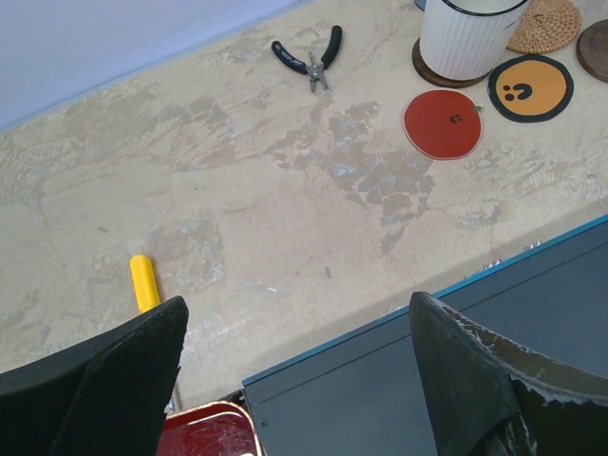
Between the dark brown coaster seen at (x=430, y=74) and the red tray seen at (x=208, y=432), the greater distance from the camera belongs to the dark brown coaster.
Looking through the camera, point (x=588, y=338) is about 11 inches away.
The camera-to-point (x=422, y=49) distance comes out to 16 inches.
